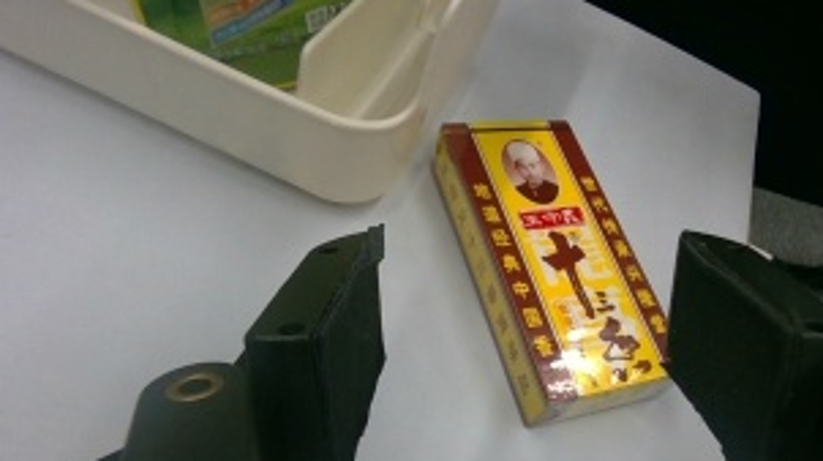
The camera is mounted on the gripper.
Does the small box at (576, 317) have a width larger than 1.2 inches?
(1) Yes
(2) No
1
